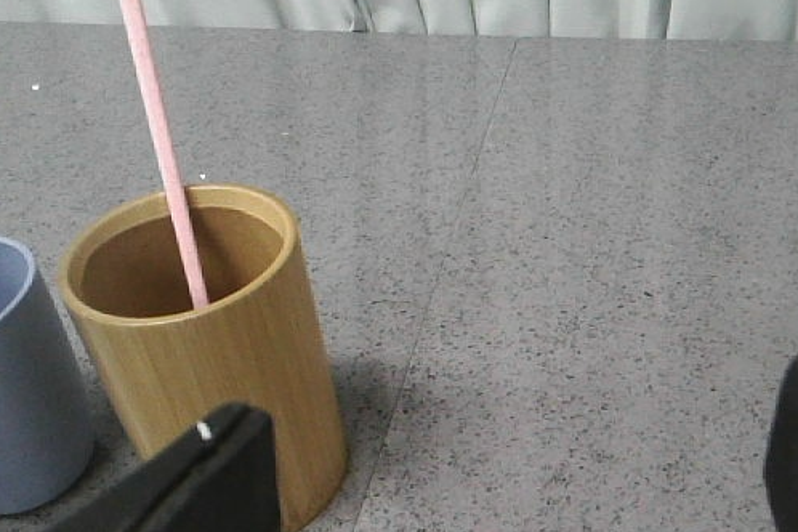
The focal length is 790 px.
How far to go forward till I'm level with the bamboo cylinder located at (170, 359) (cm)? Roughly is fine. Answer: 13 cm
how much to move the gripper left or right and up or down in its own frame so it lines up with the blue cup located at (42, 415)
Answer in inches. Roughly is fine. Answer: 8 in left and 4 in down
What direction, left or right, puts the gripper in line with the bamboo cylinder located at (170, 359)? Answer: Left
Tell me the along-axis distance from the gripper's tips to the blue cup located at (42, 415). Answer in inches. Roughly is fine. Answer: 7 in
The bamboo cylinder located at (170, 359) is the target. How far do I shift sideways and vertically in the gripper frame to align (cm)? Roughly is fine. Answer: 11 cm left and 6 cm down
